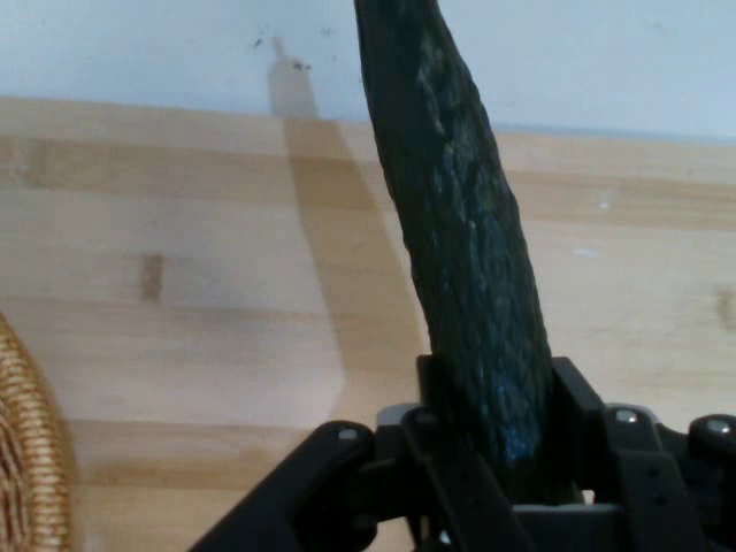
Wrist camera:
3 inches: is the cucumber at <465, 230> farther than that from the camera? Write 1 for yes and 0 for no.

1

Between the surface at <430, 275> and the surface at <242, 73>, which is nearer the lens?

That would be the surface at <430, 275>.

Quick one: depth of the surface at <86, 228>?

Maybe 11.8 inches.

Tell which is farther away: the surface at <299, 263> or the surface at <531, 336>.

That would be the surface at <299, 263>.

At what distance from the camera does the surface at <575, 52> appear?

I'd say 14.3 inches.

